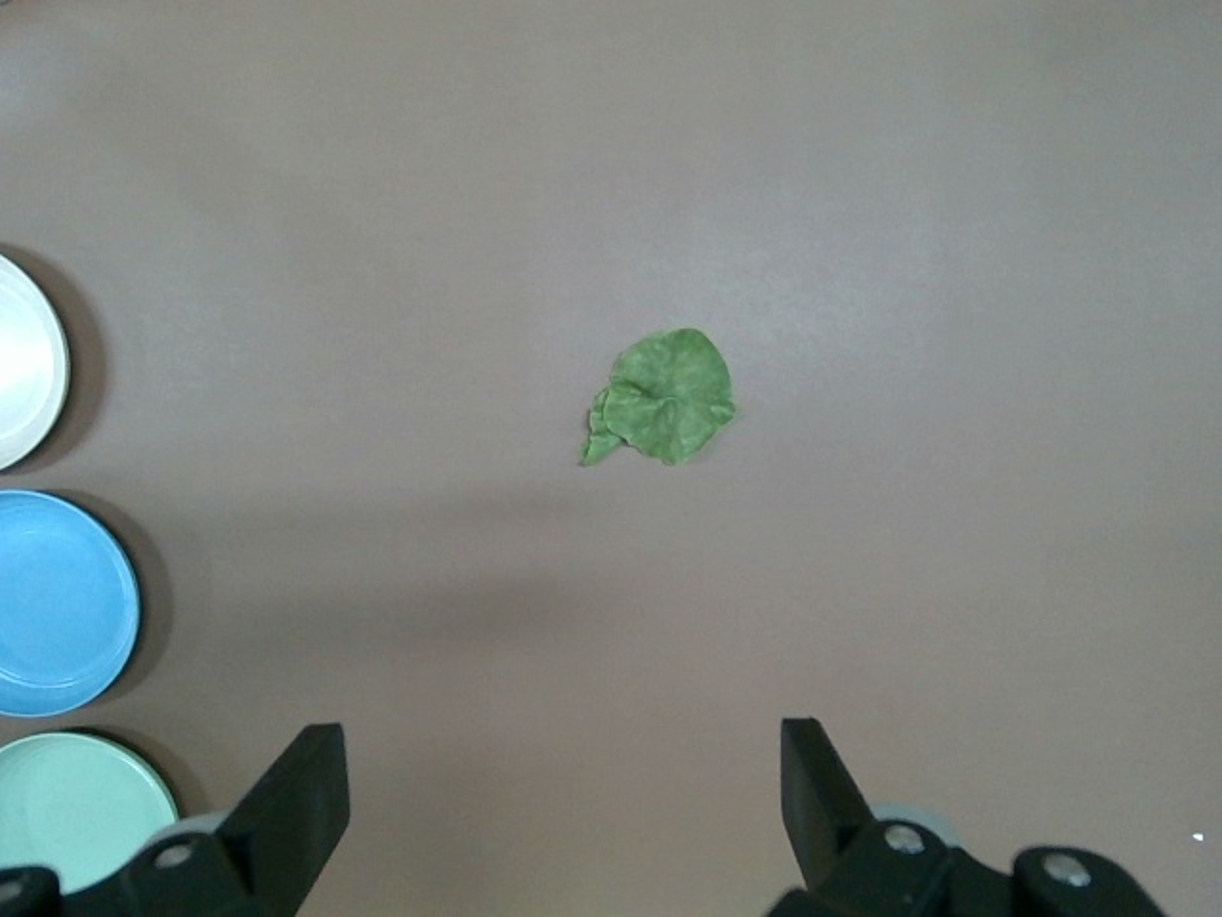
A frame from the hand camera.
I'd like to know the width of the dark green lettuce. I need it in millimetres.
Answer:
about 113 millimetres
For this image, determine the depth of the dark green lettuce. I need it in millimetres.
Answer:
about 615 millimetres
